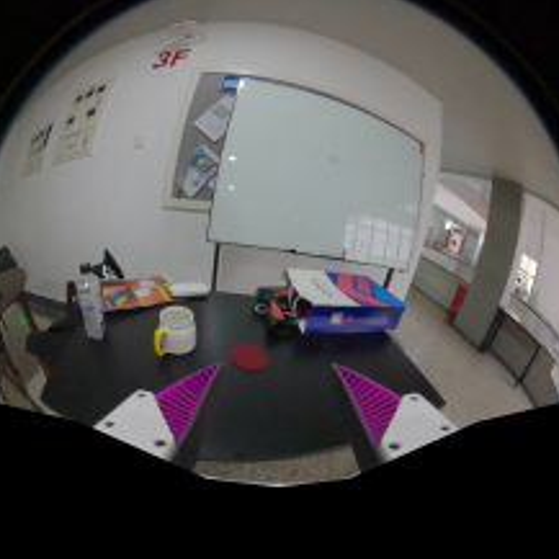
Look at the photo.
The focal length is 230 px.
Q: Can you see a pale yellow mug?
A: Yes
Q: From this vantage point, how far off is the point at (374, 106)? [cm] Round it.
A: 119cm
